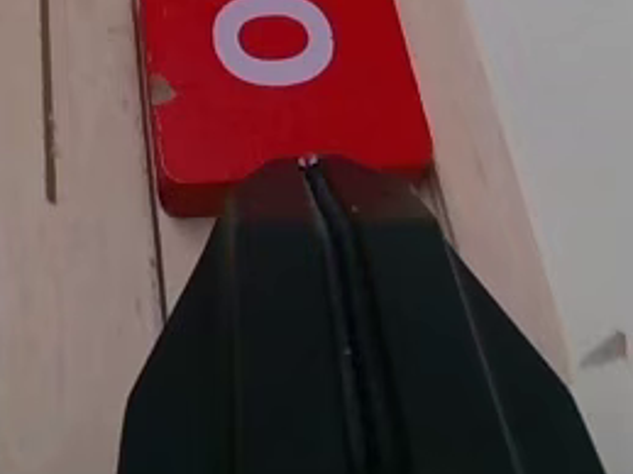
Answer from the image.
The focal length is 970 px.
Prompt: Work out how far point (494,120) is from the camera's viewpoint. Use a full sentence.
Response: The range from the camera to point (494,120) is 5.0 inches.

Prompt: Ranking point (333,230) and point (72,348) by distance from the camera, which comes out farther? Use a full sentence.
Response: For point (333,230) versus point (72,348), the deeper object is point (72,348).

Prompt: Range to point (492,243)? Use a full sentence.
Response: The distance between the lens and point (492,243) is 4.7 inches.

